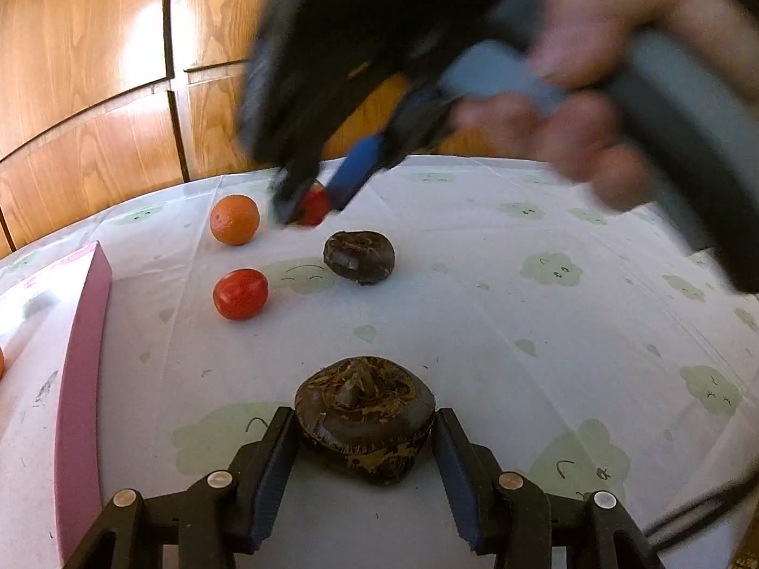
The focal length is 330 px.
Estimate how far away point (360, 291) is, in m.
0.189
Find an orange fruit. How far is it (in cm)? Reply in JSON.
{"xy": [235, 219], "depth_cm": 21.8}
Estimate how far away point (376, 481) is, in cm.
10.4
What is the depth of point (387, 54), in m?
0.076
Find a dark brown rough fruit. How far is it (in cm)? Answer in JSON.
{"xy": [364, 411], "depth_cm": 9.9}
